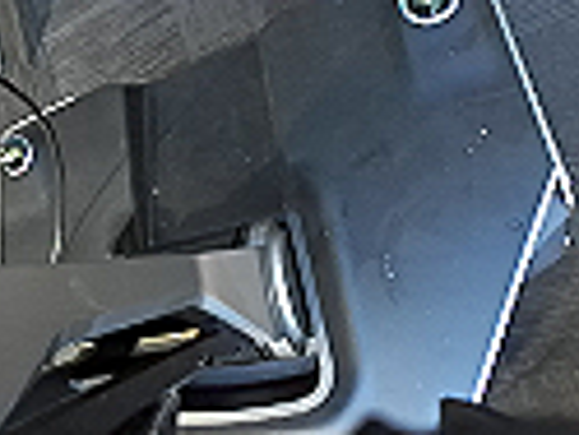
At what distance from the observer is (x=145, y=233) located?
18.75 inches

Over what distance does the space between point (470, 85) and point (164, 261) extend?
1.103ft

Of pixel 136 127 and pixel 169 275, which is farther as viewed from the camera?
pixel 136 127

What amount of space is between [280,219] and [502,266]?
0.638 feet

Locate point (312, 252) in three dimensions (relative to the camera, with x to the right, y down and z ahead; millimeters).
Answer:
(22, 35, 409)

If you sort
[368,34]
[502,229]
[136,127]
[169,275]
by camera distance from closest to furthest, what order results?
[169,275], [502,229], [368,34], [136,127]

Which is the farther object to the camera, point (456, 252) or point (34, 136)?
point (34, 136)

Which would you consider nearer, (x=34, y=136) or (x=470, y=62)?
(x=470, y=62)

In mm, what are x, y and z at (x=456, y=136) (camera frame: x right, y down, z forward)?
(153, -75, 396)

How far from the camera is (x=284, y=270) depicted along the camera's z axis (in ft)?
1.111

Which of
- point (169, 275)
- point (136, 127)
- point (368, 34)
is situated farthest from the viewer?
point (136, 127)

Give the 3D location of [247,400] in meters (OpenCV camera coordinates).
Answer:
(-0.042, 0.182, 0.398)

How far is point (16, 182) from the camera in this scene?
0.525m

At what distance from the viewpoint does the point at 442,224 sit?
15.16 inches

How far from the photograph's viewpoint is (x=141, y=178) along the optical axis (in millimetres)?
495

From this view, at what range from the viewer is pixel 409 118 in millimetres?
409

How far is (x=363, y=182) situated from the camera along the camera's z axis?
1.343ft

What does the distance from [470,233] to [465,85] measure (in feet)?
0.462

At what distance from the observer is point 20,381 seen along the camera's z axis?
113 millimetres

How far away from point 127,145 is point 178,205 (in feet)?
0.338

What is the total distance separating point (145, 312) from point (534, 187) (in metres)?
0.342

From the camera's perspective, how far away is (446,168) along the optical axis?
392mm

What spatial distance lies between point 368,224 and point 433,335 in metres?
0.114
